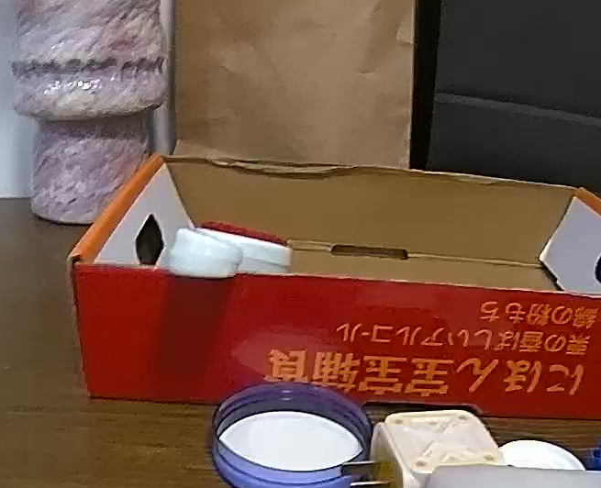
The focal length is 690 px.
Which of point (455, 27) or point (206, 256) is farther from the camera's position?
point (455, 27)

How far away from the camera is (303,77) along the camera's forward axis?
0.566m

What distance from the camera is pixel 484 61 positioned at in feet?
1.721

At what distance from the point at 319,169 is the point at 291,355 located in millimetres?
232

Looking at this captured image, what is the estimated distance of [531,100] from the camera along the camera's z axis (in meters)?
0.533

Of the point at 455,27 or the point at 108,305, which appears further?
the point at 455,27

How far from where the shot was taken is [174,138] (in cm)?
64.8

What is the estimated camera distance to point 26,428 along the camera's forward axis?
0.938ft

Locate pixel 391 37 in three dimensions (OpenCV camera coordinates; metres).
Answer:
(0.077, -0.176, 0.560)

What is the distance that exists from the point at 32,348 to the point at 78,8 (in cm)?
27.7

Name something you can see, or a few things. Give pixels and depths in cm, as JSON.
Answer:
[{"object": "red box", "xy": [393, 340], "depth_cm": 30.1}]

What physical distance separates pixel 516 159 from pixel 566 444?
0.299 m

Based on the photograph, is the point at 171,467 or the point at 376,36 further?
the point at 376,36

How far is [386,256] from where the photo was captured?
0.527 meters

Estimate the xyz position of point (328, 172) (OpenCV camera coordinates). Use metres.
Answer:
(0.021, -0.053, 0.510)

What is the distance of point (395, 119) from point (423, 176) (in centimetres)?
8.2

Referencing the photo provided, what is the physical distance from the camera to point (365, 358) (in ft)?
1.000

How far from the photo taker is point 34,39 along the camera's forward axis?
19.70 inches
